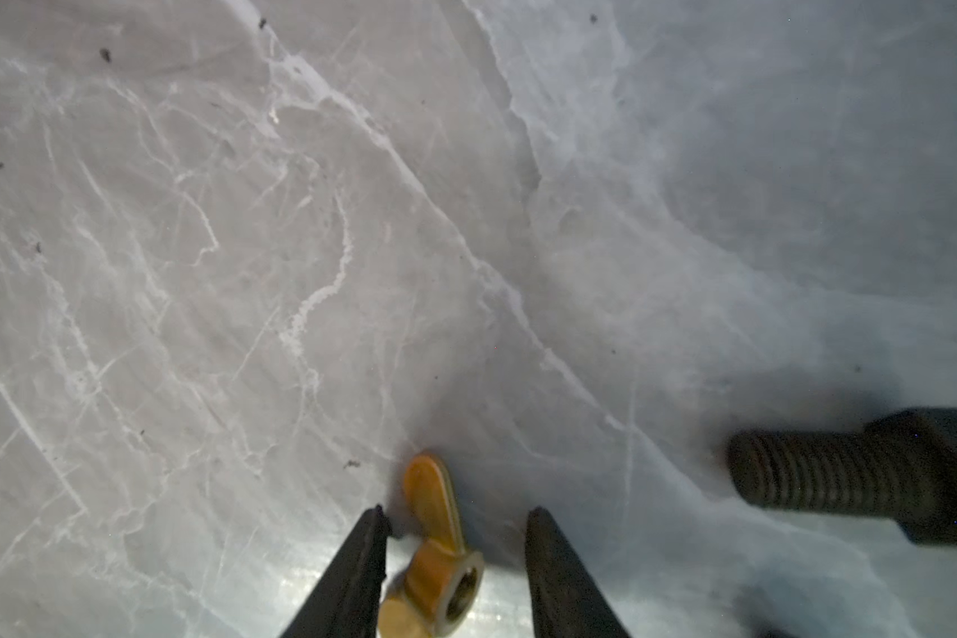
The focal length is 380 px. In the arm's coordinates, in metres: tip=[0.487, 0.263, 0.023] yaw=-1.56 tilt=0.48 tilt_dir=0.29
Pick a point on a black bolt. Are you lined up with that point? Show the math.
Black bolt: at (838, 475)
Where the gripper would land: (451, 529)
Gap right in the picture: about 0.079 m
Gap up in the picture: about 0.020 m
Picture right, in the arm's axes = (cos(yaw), sin(yaw)) = (cos(-1.56), sin(-1.56)) = (0.011, -1.000)
Picture up, in the arm's axes = (-sin(yaw), cos(yaw)) = (1.000, 0.011)
Move = gap right * picture right + gap up * picture up = 0.079 * (0.011, -1.000) + 0.020 * (1.000, 0.011) = (0.021, -0.079) m
Goal = tip + move = (0.487, 0.263) + (0.021, -0.079) = (0.508, 0.184) m
Distance to move = sqrt(0.021^2 + (-0.079)^2) = 0.082 m
Lined up (within 0.02 m)? 0.082 >= 0.02, so no
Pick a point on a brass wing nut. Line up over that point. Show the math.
Brass wing nut: at (436, 563)
Where the gripper would land: (451, 529)
Gap right in the picture: about -0.003 m
Gap up in the picture: about -0.005 m
Picture right, in the arm's axes = (cos(yaw), sin(yaw)) = (cos(-1.56), sin(-1.56)) = (0.011, -1.000)
Picture up, in the arm's axes = (-sin(yaw), cos(yaw)) = (1.000, 0.011)
Move = gap right * picture right + gap up * picture up = -0.003 * (0.011, -1.000) + (-0.005) * (1.000, 0.011) = (-0.005, 0.003) m
Goal = tip + move = (0.487, 0.263) + (-0.005, 0.003) = (0.482, 0.266) m
Distance to move = sqrt((-0.005)^2 + 0.003^2) = 0.006 m
Lined up before the move (within 0.02 m)? 0.006 < 0.02, so yes
